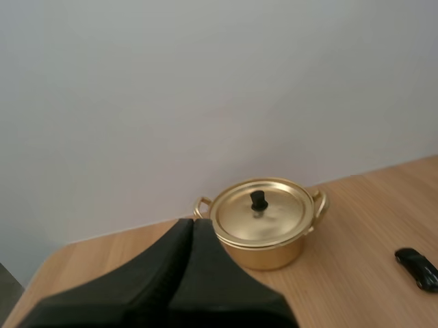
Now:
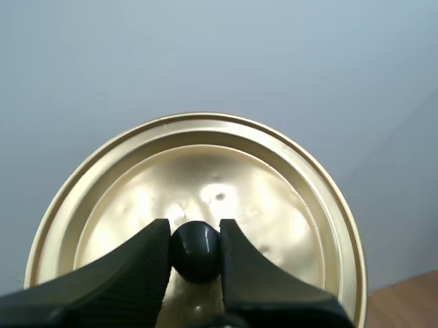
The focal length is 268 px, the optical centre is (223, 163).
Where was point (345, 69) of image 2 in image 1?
out of view
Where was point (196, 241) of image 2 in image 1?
moved
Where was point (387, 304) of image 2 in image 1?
[418, 171]
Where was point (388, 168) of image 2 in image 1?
out of view
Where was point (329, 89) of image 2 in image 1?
out of view
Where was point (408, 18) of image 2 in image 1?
out of view
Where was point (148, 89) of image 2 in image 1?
out of view
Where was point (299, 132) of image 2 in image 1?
out of view
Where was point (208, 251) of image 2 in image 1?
moved
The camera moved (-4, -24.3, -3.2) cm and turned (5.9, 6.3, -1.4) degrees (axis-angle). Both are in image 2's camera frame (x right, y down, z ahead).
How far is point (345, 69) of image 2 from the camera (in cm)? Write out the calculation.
In image 1: out of view, so can't triangulate
Estimated depth ≈ 42.2 cm
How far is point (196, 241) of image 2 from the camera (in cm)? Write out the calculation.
In image 1: it moved, so can't triangulate
Estimated depth ≈ 11.8 cm
